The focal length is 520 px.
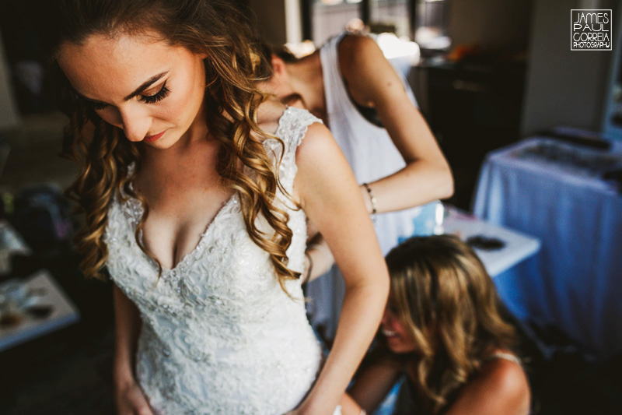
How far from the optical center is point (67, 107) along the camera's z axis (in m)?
1.12

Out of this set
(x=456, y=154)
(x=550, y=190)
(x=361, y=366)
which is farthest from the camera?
(x=456, y=154)

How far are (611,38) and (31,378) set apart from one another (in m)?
4.46

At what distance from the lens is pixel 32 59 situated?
11727 mm

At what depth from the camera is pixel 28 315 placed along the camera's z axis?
102 inches

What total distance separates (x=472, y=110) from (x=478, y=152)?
54cm

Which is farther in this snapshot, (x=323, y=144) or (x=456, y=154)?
(x=456, y=154)

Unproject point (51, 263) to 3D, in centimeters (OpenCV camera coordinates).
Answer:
(-193, 42, 388)

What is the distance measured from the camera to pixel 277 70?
51.7 inches

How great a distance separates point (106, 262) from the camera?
3.67 feet

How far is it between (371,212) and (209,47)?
51 cm

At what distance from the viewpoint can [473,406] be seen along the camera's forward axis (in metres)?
1.43

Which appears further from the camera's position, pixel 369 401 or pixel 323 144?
pixel 369 401

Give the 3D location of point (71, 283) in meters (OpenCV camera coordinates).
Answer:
(-1.71, 0.54, 3.73)

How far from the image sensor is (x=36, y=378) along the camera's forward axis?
316 centimetres

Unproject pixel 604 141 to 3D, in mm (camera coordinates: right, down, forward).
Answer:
(2061, -464, 3664)

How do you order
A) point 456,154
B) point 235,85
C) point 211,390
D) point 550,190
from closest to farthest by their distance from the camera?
point 235,85, point 211,390, point 550,190, point 456,154

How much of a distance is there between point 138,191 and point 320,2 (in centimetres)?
820

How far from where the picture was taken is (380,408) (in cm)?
171

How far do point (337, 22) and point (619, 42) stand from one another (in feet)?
17.3

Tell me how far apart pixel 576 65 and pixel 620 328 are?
2308 mm

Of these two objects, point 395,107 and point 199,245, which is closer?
point 199,245

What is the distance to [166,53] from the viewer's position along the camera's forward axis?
81 cm
